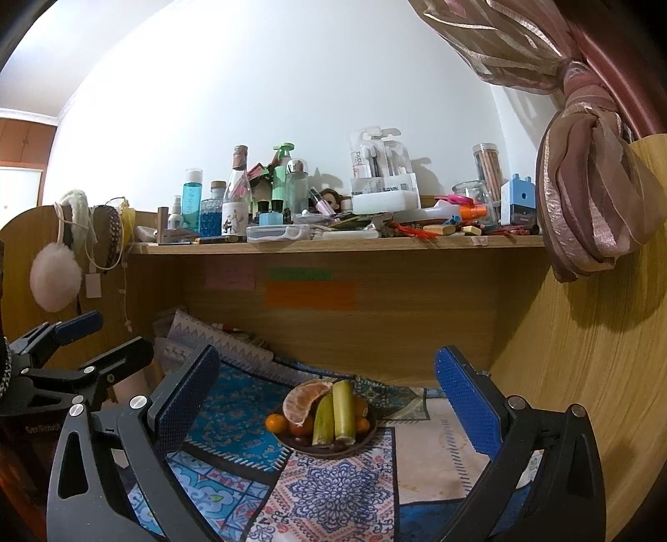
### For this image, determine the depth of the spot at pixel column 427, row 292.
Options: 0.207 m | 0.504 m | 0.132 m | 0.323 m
0.504 m

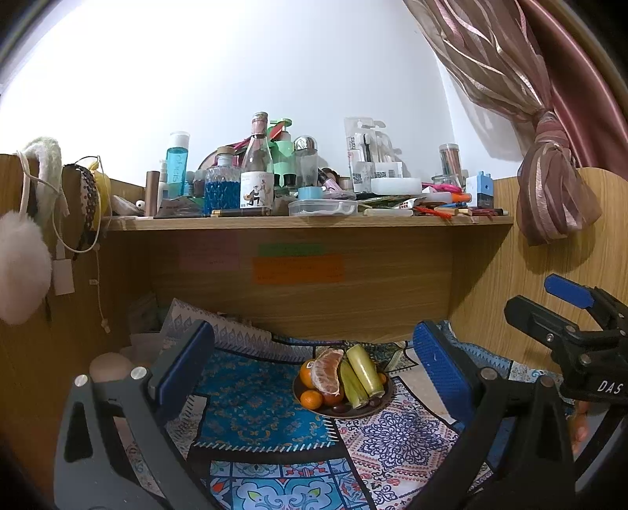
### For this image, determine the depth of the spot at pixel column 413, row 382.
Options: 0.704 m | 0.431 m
0.431 m

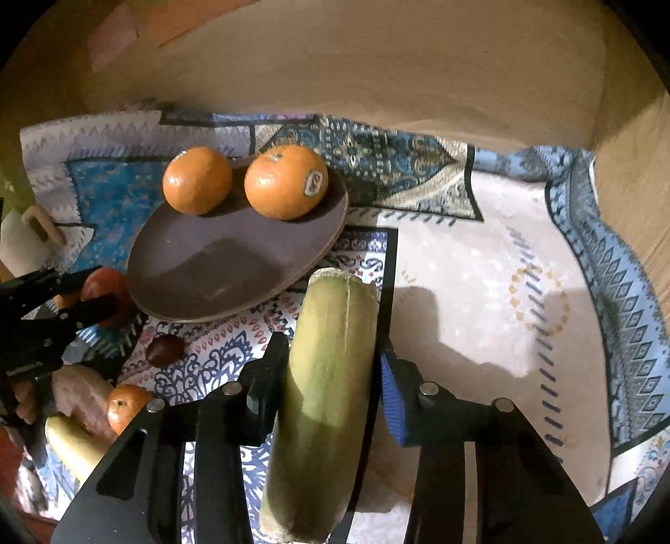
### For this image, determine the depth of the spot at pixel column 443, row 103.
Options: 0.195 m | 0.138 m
0.195 m

